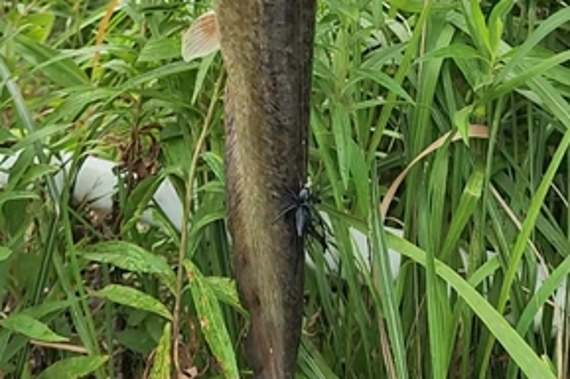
1. From this vantage point, how far off is the broad green leaf @ <213, 324> (inches)? Roughly is fine. Return JSON.
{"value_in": 42}
2. Depth reading at the fishing lure @ <308, 218> (inches)? Roughly is fine. Return JSON.
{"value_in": 37}
3. Tell me the distance from the viewpoint to the spot at <523, 141>. Answer in inches. Roughly is fine. Return JSON.
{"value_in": 49}
4. Under 30 inches from the camera, the spot at <176, 139>? Return JSON.
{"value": false}
5. Relative to the camera, is the spot at <292, 8> nearer than the spot at <184, 156>? Return JSON.
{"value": true}
6. what is distance between the fishing lure @ <308, 218> and the broad green leaf @ <213, 324>
Answer in inches. Roughly is fine. Return JSON.
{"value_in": 7}
